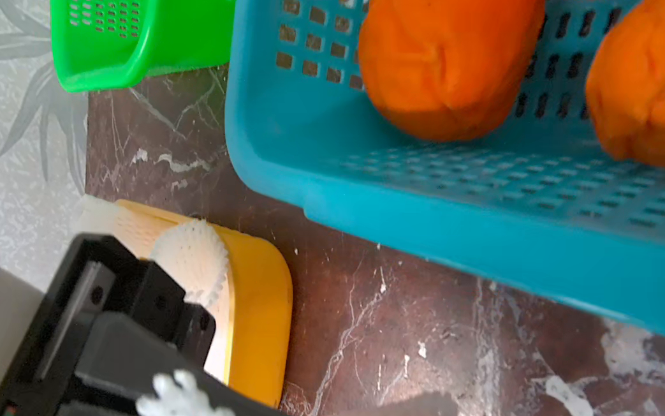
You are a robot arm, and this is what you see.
Tell me how far into the scene the point at (208, 252) sits, measured from the camera. Give it in cm. Answer in a sentence.
The point at (208, 252) sits about 25.3 cm away.
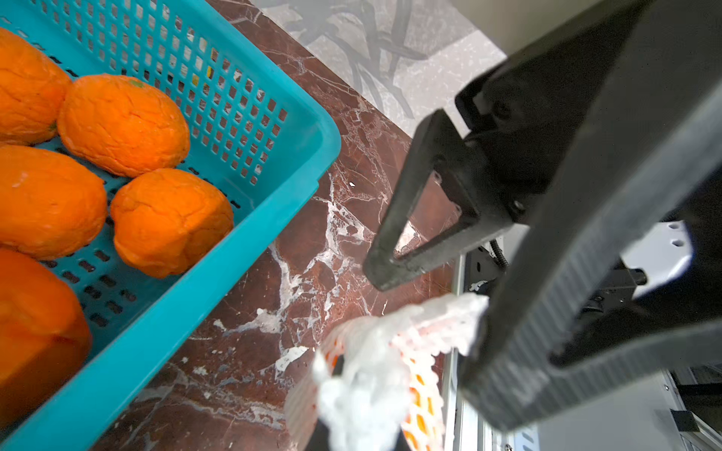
Tell me how far into the scene the point at (295, 194) sits, measured from the camera. Give it in cm. Answer in a sentence.
The point at (295, 194) sits about 14.6 cm away.
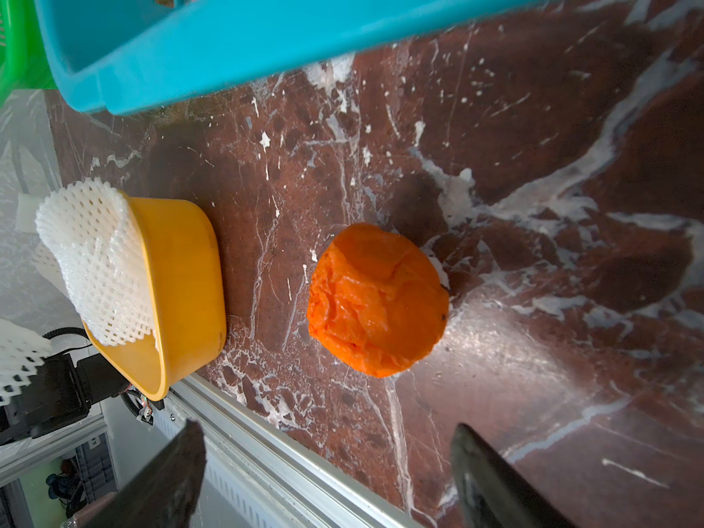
Tell me how far into the scene the point at (578, 93) sits, measured from the camera. Give it in cm. Answer in a sentence.
The point at (578, 93) sits about 11.2 cm away.
